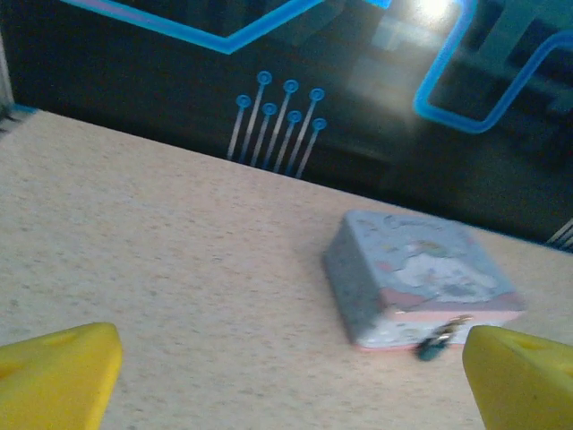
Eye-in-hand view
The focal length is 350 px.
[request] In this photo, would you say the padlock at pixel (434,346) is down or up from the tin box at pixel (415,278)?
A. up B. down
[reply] B
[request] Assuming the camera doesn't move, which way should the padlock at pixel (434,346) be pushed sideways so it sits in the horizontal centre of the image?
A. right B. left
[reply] B
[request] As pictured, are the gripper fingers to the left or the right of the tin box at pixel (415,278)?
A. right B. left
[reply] B
